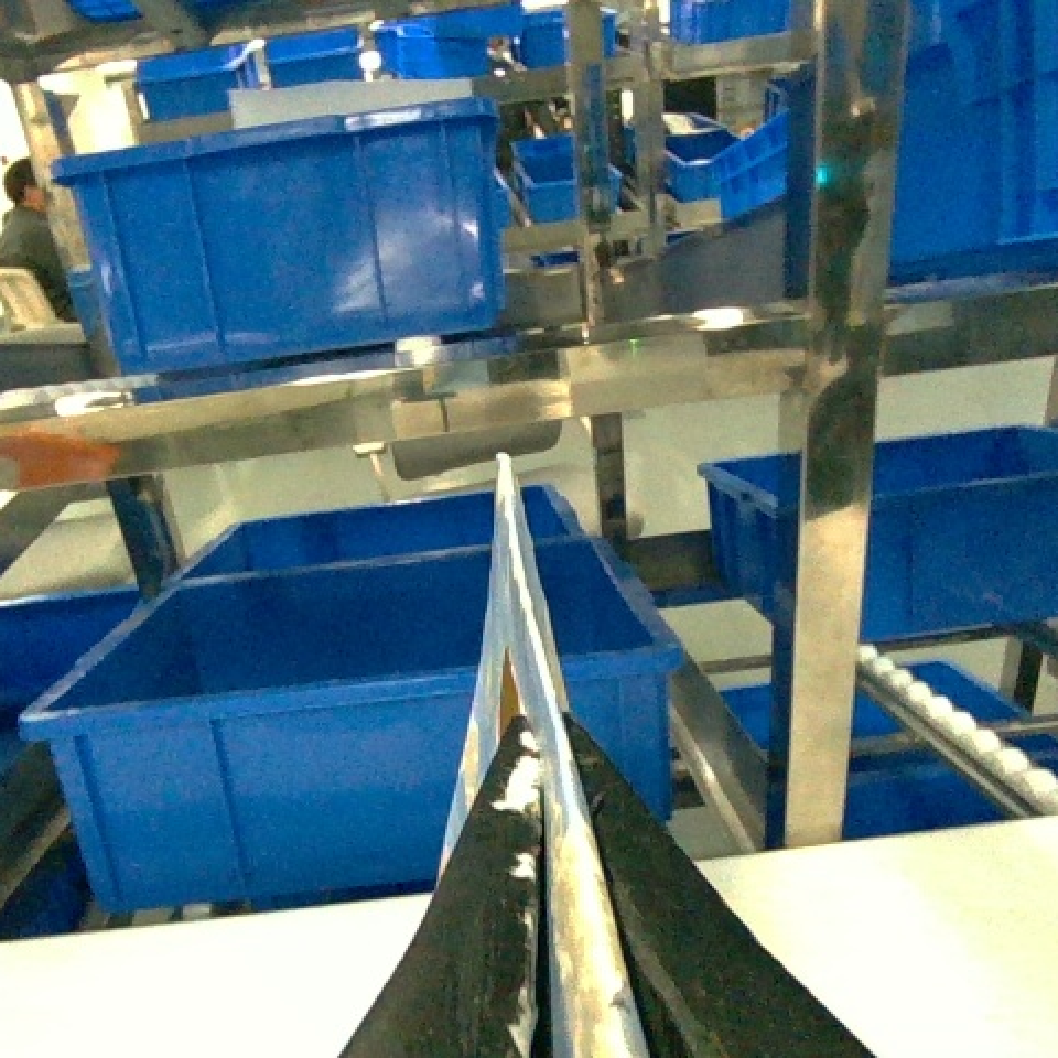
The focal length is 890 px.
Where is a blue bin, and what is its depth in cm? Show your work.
Position in the image: (382, 192)
Opposite edges: (96, 267), (493, 211)
Size in pixels = √((493 - 96)² + (267 - 211)²) = 401 px
True size ≈ 31.7 cm
Depth = focal length × true size / size in pixels = 890 × 31.7 / 401 = 70.4 cm
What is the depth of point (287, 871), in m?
0.655
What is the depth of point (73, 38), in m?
0.975
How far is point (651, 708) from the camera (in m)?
0.627
